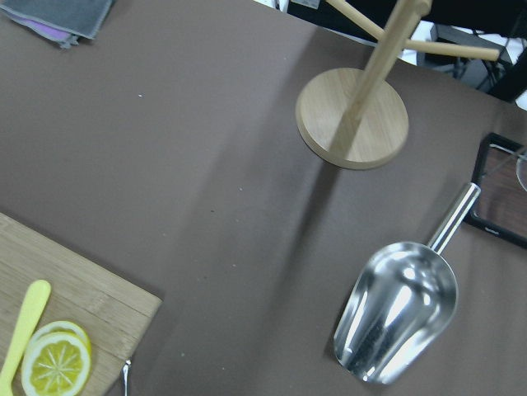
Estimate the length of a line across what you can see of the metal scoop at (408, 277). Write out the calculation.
Physical size ≈ 9.5 cm
Endpoints: (370, 258), (457, 301)
Size in pixels = √((457 - 370)² + (301 - 258)²) = 97 px
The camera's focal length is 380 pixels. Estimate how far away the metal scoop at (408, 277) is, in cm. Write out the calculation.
Distance = focal length × physical size / size in pixels = 380 × 9.5 / 97 = 37.2 cm
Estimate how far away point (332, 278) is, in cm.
42.5
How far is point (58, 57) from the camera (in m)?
0.505
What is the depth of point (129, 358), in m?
0.371
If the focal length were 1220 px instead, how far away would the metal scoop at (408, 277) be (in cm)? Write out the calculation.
Distance = focal length × physical size / size in pixels = 1220 × 9.5 / 97 = 119.5 cm
